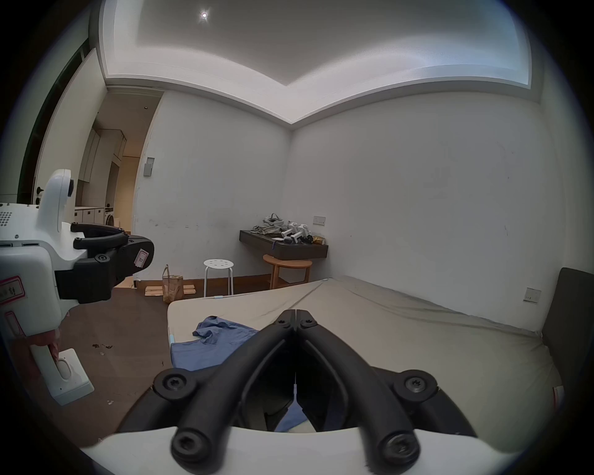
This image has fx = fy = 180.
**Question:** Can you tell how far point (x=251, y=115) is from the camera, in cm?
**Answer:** Approximately 194.7cm.

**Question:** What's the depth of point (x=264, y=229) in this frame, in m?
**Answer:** Approximately 2.020m.

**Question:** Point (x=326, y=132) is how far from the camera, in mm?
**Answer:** Approximately 1882mm.

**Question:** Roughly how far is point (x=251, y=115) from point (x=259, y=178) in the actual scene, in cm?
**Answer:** Approximately 90.9cm.

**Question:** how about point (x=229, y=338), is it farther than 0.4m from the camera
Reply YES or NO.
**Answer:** YES.

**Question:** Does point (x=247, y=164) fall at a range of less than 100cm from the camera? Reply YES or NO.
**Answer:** NO.

